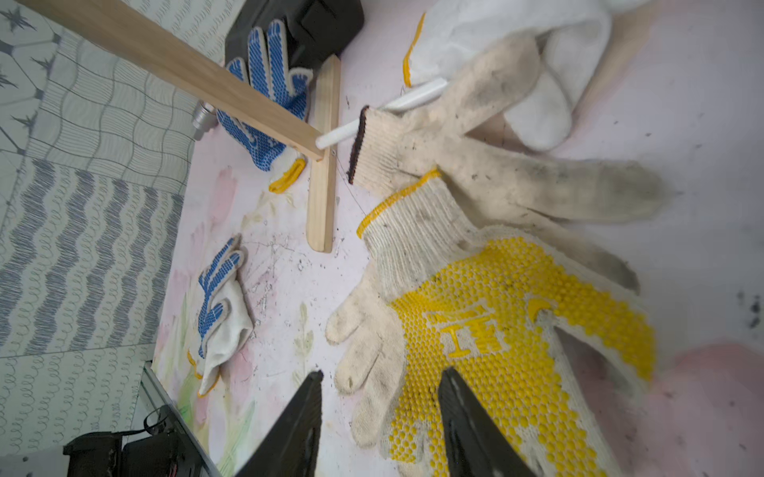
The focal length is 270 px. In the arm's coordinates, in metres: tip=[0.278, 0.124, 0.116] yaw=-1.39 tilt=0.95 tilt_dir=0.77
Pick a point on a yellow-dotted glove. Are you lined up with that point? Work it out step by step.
Yellow-dotted glove: at (481, 290)
Spot straight below the gripper: (468, 357)
Offset right in the picture ≈ 0.019 m
Offset up in the picture ≈ 0.035 m
Picture right, in the arm's axes = (cos(yaw), sin(yaw)) = (cos(-1.39), sin(-1.39)) = (0.180, -0.984)
Picture up, in the arm's axes = (-sin(yaw), cos(yaw)) = (0.984, 0.180)
Move = offset right · picture right + offset up · picture up = 0.019 · (0.180, -0.984) + 0.035 · (0.984, 0.180) = (0.038, -0.012) m
Goal = tip + move = (0.278, 0.124) + (0.038, -0.012) = (0.316, 0.112) m
Distance to move = √(0.038² + (-0.012)²) = 0.040 m
Lined up (within 0.02 m)? 0.040 ≥ 0.02, so no
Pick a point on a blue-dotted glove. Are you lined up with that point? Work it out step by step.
Blue-dotted glove: at (229, 259)
Spot straight below the gripper: (468, 357)
Offset right in the picture ≈ -0.355 m
Offset up in the picture ≈ 0.097 m
Picture right, in the arm's axes = (cos(yaw), sin(yaw)) = (cos(-1.39), sin(-1.39)) = (0.180, -0.984)
Picture up, in the arm's axes = (-sin(yaw), cos(yaw)) = (0.984, 0.180)
Move = offset right · picture right + offset up · picture up = -0.355 · (0.180, -0.984) + 0.097 · (0.984, 0.180) = (0.032, 0.367) m
Goal = tip + move = (0.278, 0.124) + (0.032, 0.367) = (0.310, 0.491) m
Distance to move = √(0.032² + 0.367²) = 0.368 m
Lined up (within 0.02 m)? 0.368 ≥ 0.02, so no
